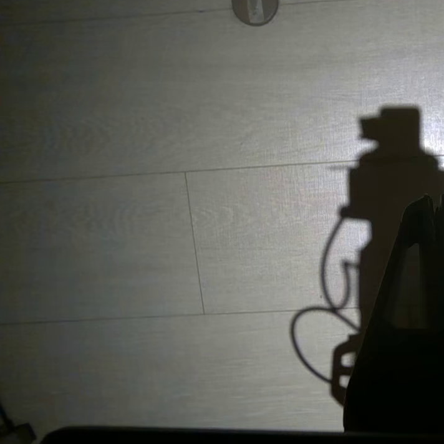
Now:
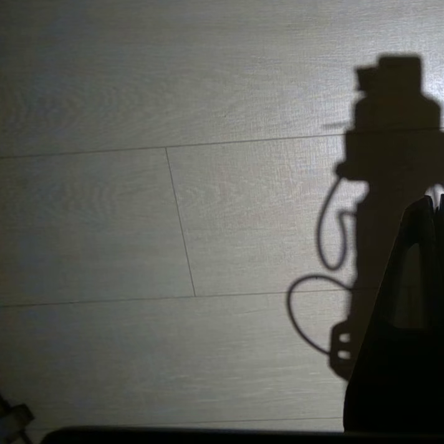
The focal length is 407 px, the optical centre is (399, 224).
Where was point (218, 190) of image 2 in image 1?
[231, 212]
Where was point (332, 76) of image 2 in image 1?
[340, 109]
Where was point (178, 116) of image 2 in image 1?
[198, 143]
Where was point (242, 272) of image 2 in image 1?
[250, 290]
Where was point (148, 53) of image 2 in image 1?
[174, 88]
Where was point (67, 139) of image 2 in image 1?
[95, 164]
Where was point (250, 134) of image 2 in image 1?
[263, 160]
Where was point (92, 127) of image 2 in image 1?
[119, 153]
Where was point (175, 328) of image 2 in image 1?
[183, 346]
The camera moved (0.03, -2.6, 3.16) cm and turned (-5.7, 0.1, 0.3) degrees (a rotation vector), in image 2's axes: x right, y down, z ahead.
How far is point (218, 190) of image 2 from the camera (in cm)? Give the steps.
In image 1: (231, 212)
Lens distortion: small
With the camera's turn undone = (231, 212) rotated by (5.7, -0.1, -0.3) degrees = (229, 172)
Shift in y = 172 - 190 = -18 px
Pixels from centre = 172 - 224 = -52 px
Depth = (focal length × move down - pixels from centre × move ahead) / shift = (407 × (-2.6) - (-52) × 3.16) / (-18) = (-1058.2 - (-164.32)) / (-18) = -893.88 / (-18) = 49.7 cm
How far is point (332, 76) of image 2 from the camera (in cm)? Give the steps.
In image 1: (340, 109)
Lens distortion: small
With the camera's turn undone = (340, 109) rotated by (5.7, -0.1, -0.3) degrees = (337, 64)
Shift in y = 64 - 76 = -12 px
Pixels from centre = 64 - 224 = -160 px
Depth = (focal length × move down - pixels from centre × move ahead) / shift = (407 × (-2.6) - (-160) × 3.16) / (-12) = (-1058.2 - (-505.6)) / (-12) = -552.6 / (-12) = 46.1 cm
